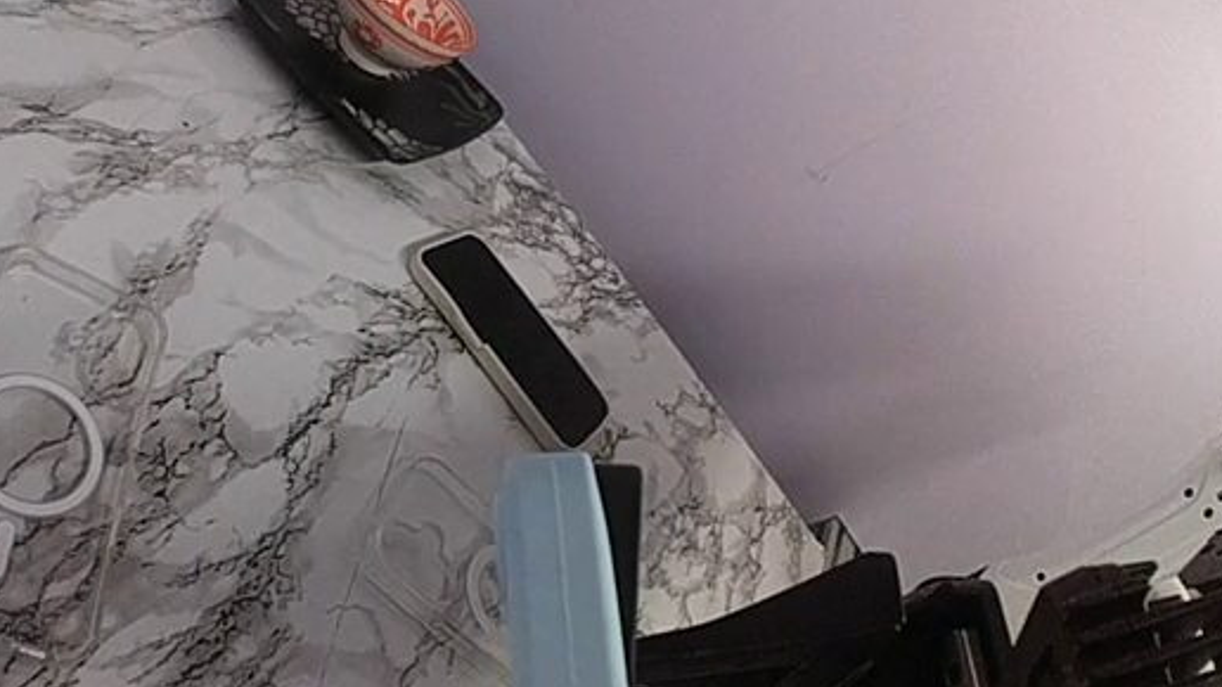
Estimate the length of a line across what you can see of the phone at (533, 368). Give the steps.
Actual size ≈ 15.1 cm
Opposite edges: (434, 240), (587, 439)
Size in the image = √((587 − 434)² + (439 − 240)²) = 251 px
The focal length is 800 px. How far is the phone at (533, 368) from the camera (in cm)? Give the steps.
Depth = focal length × actual size / size in the image = 800 × 15.1 / 251 = 48.1 cm
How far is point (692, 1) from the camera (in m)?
0.678
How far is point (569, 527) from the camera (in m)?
0.088
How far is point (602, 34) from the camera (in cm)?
71.8
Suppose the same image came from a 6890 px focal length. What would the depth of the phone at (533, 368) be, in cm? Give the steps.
Depth = focal length × actual size / size in the image = 6890 × 15.1 / 251 = 414.5 cm
